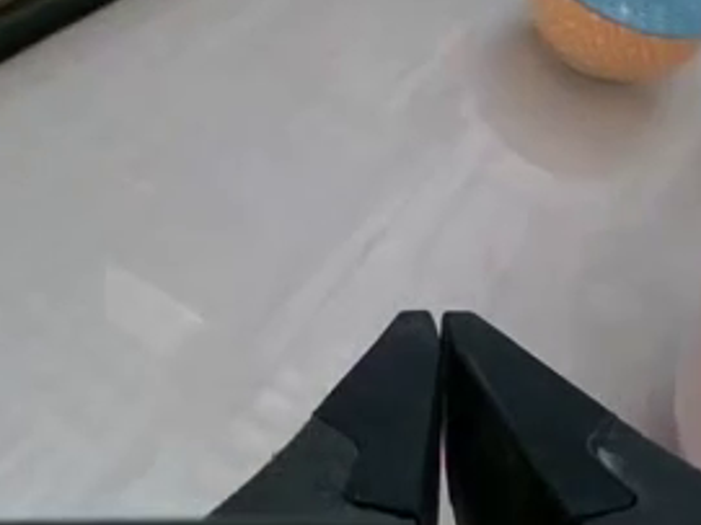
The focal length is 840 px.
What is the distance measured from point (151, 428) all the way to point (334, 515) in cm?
27.1

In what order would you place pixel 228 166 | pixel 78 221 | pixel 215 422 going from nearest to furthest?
pixel 215 422 → pixel 78 221 → pixel 228 166

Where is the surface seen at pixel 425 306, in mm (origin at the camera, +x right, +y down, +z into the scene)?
(34, 19, 382)

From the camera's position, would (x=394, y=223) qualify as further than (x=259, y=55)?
No

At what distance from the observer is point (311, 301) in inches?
14.57

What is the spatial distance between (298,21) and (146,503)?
30.0 centimetres

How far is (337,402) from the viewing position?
80mm

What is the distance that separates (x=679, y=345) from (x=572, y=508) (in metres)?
0.37

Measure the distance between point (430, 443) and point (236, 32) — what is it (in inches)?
16.99

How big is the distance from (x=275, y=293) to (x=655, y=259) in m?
0.20

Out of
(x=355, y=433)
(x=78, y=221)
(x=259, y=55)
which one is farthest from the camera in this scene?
(x=259, y=55)

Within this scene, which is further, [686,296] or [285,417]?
[686,296]

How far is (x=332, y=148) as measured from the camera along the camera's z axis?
0.43 m

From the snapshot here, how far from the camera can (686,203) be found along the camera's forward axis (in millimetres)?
470

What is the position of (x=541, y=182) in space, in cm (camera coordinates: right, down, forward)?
(10.4, -4.4, 45.3)

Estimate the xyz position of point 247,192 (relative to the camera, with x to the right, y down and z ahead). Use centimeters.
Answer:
(-4.9, -3.4, 40.0)

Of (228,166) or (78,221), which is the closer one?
(78,221)

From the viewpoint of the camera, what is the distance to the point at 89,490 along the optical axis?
0.980 feet

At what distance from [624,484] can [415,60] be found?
45.3 cm

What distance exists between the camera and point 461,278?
0.40 m

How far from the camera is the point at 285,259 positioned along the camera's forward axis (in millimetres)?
381

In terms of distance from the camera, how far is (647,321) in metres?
0.41

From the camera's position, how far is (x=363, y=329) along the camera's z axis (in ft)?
1.20
